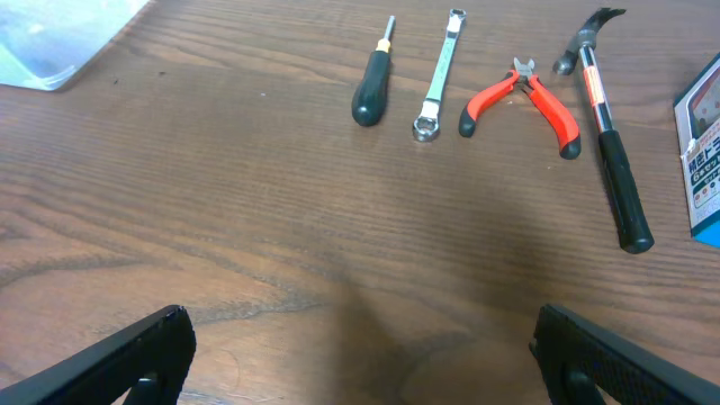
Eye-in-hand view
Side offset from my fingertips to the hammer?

16.0 centimetres to the right.

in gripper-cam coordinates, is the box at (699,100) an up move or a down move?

Up.

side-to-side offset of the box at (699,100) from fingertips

23.6 centimetres to the right.

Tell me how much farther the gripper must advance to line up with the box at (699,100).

18.7 centimetres.

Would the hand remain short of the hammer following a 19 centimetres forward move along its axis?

No.

